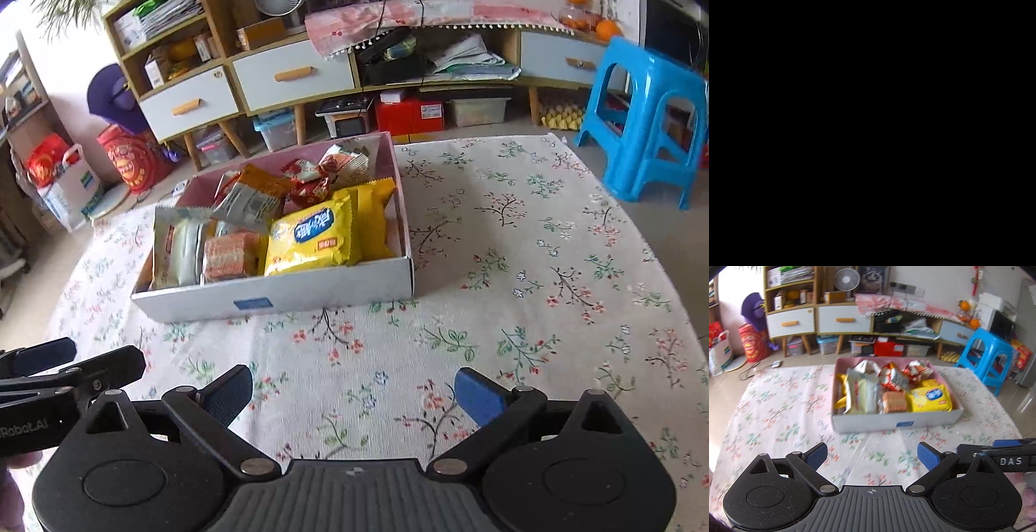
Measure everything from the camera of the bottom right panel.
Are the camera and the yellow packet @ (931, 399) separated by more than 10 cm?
yep
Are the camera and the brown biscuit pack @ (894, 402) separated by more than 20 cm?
yep
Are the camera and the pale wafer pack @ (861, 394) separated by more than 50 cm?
nope
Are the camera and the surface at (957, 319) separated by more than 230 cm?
nope
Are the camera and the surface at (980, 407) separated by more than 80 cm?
nope
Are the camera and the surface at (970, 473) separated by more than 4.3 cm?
yep
